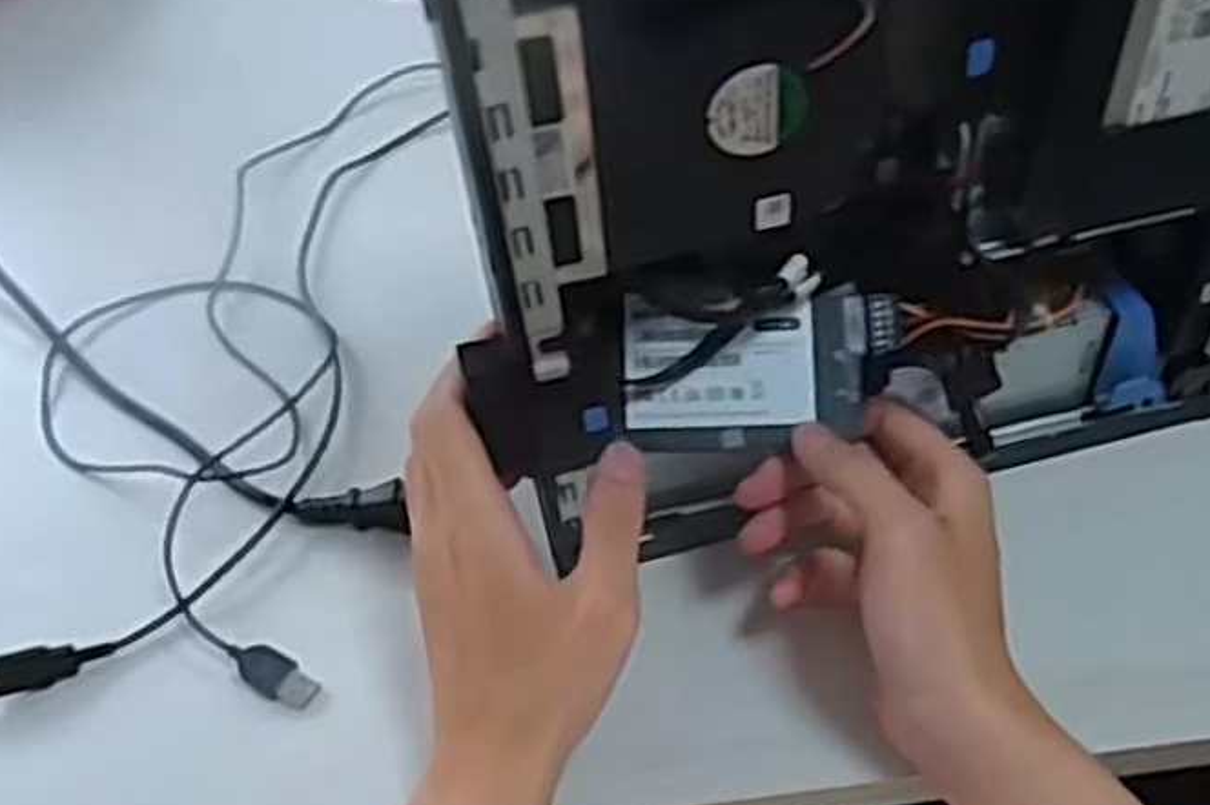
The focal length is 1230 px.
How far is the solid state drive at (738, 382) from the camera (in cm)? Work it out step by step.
Edges: (625, 370), (865, 357)
Physical span: about 9.0 cm
Span in the image = sqrt((865 - 625)^2 + (370 - 357)^2) = 240 px
Distance from the camera = focal length * physical span / span in the image = 1230 * 9.0 / 240 = 46.1 cm
